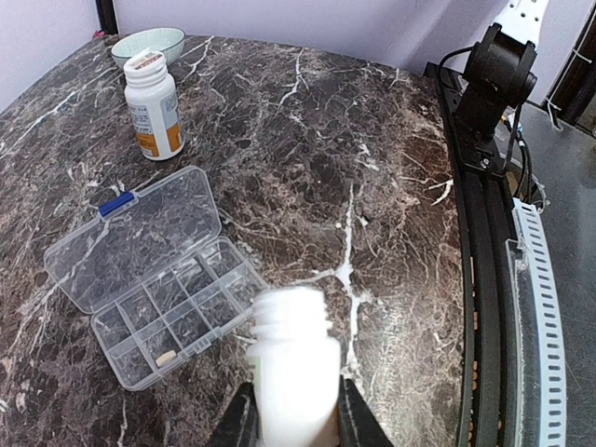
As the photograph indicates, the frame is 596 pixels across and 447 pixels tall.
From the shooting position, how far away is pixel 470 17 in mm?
415

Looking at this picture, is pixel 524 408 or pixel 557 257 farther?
pixel 557 257

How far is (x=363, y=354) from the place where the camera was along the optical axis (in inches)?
8.58

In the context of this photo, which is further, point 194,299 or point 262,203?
point 262,203

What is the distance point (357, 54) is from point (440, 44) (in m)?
0.16

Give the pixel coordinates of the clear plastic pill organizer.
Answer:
(200, 279)

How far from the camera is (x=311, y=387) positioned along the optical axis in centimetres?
7.6

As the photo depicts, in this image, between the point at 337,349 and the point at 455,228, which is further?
the point at 455,228

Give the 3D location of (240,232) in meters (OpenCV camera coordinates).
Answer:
(-0.043, 0.007, 0.272)

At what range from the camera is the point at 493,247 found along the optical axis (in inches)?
11.44

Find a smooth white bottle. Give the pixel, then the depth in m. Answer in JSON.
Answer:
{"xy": [296, 358], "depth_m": 0.079}

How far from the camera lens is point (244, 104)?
382 mm

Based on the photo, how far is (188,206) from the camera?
223 millimetres

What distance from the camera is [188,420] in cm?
18.0

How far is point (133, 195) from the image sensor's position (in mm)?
189

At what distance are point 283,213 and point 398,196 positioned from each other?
0.390 ft

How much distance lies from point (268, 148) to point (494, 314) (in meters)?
0.28

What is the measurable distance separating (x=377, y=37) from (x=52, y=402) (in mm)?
679

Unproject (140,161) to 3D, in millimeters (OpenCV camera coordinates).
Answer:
(-161, -68, 313)
